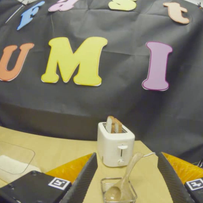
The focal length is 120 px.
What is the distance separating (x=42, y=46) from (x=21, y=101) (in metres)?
0.401

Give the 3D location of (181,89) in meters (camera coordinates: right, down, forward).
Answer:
(0.449, -0.091, 0.598)

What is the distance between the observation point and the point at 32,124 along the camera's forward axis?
26.46 inches

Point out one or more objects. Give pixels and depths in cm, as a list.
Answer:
- white toaster [115, 146]: 40.2 cm

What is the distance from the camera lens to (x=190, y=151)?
54.7cm

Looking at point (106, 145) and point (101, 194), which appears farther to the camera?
point (106, 145)

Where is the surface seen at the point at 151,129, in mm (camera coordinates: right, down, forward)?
(288, 185, 659)

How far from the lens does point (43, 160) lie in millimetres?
424

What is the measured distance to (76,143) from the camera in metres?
0.630

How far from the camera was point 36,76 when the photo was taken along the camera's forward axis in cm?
66.0

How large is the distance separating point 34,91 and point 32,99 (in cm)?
5.3

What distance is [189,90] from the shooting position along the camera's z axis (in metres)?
0.584

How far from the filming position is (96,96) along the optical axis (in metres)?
0.633

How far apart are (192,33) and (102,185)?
103.2 centimetres

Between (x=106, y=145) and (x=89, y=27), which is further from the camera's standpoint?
(x=89, y=27)

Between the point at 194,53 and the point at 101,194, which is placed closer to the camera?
the point at 101,194

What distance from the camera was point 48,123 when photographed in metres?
0.665

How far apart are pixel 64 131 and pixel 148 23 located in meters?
0.884
